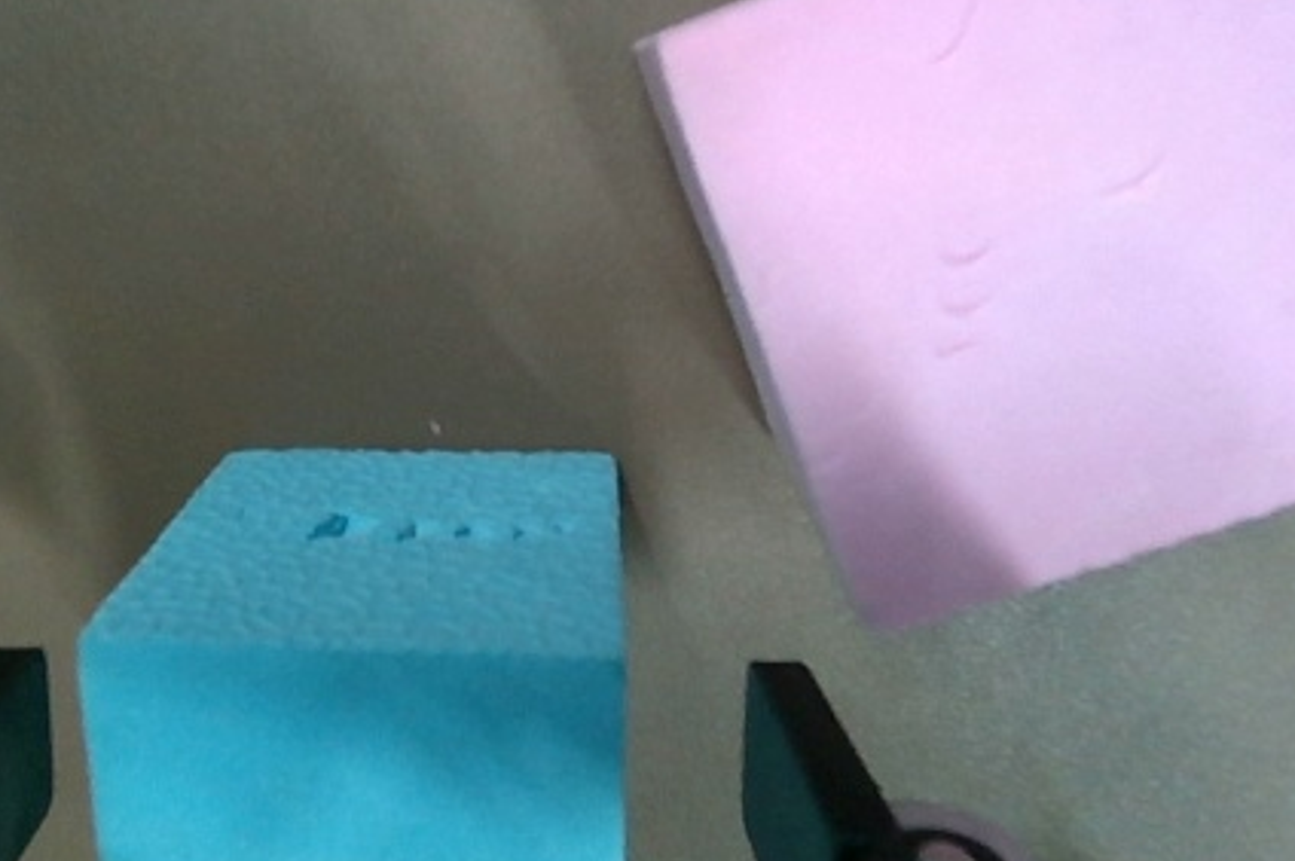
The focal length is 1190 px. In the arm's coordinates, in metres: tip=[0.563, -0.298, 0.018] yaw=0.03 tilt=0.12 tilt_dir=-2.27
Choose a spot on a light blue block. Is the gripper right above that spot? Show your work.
Light blue block: pixel (361, 703)
Spot straight below the gripper: (399, 720)
Gap right in the picture: about 0.002 m
Gap up in the picture: about 0.025 m
Picture right, in the arm's axes = (cos(yaw), sin(yaw)) = (cos(0.03), sin(0.03)) = (1.000, 0.030)
Picture up, in the arm's axes = (-sin(yaw), cos(yaw)) = (-0.030, 1.000)
Move = gap right * picture right + gap up * picture up = 0.002 * (1.000, 0.030) + 0.025 * (-0.030, 1.000) = (0.001, 0.025) m
Target = tip + move = (0.563, -0.298) + (0.001, 0.025) = (0.564, -0.273) m
Length of the move = sqrt(0.001^2 + 0.025^2) = 0.025 m
Lined up (within 0.02 m)? 0.025 >= 0.02, so no
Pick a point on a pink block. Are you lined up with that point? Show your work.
Pink block: pixel (1061, 276)
Spot straight below the gripper: (399, 720)
Gap right in the picture: about 0.069 m
Gap up in the picture: about 0.069 m
Picture right, in the arm's axes = (cos(yaw), sin(yaw)) = (cos(0.03), sin(0.03)) = (1.000, 0.030)
Picture up, in the arm's axes = (-sin(yaw), cos(yaw)) = (-0.030, 1.000)
Move = gap right * picture right + gap up * picture up = 0.069 * (1.000, 0.030) + 0.069 * (-0.030, 1.000) = (0.067, 0.071) m
Target = tip + move = (0.563, -0.298) + (0.067, 0.071) = (0.630, -0.227) m
Length of the move = sqrt(0.067^2 + 0.071^2) = 0.098 m
Lined up (within 0.02 m)? 0.098 >= 0.02, so no
